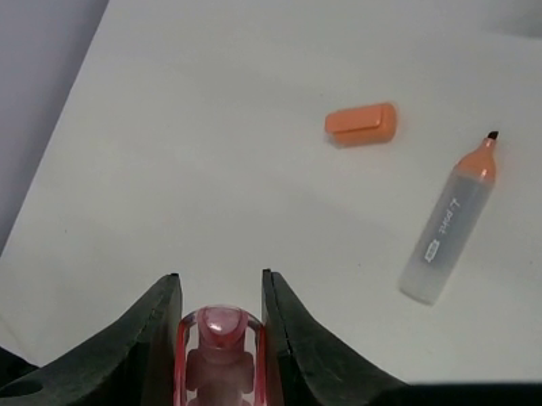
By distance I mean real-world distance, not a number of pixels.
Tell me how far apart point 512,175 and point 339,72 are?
0.144 metres

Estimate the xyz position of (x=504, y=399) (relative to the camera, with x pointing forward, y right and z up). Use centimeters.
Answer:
(3.4, 1.5, -1.2)

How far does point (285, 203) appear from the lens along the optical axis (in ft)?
1.273

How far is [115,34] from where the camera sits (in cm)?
57.0

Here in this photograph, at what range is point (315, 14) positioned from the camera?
1.365ft

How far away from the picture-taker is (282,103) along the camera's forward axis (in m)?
0.413

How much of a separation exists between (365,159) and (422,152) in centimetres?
3.8

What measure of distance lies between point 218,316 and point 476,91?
25.8cm

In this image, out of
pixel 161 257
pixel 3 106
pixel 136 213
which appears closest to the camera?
pixel 161 257

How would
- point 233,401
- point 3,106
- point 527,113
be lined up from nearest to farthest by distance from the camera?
point 233,401 < point 527,113 < point 3,106

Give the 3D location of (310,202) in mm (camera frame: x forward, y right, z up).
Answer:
(375, 27, 0)

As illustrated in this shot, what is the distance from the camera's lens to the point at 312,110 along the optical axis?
1.295 feet

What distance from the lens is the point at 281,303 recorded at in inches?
4.59

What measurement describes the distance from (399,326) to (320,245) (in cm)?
7.6

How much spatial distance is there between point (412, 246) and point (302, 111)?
0.134 metres

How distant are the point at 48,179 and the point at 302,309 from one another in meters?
0.532

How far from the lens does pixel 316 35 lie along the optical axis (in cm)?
41.1

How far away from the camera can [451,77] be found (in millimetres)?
339

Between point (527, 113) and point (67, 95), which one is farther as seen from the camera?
point (67, 95)

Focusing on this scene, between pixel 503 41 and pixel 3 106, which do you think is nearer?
pixel 503 41

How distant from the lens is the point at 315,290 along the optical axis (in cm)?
35.6

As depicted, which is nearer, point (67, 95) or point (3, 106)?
point (3, 106)

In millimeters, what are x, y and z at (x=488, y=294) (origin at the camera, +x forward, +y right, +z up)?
(295, 118, -50)
